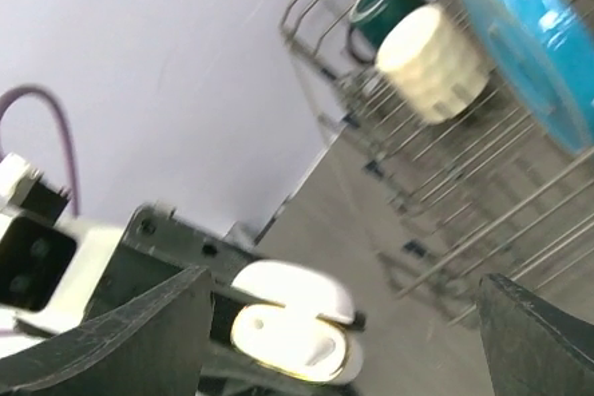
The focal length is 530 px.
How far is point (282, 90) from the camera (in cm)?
73.9
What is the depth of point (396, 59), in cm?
51.0
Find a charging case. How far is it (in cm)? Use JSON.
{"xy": [307, 348], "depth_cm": 19.8}
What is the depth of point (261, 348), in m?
0.21
